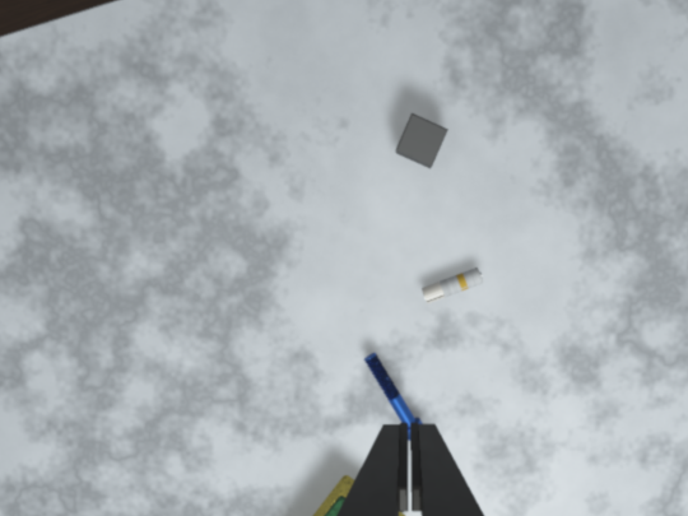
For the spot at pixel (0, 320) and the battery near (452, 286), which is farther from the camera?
spot at pixel (0, 320)

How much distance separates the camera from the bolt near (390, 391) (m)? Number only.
0.429

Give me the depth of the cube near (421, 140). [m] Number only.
0.387

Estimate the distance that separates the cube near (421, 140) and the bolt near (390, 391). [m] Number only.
0.207

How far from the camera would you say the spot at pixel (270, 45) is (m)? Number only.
0.423

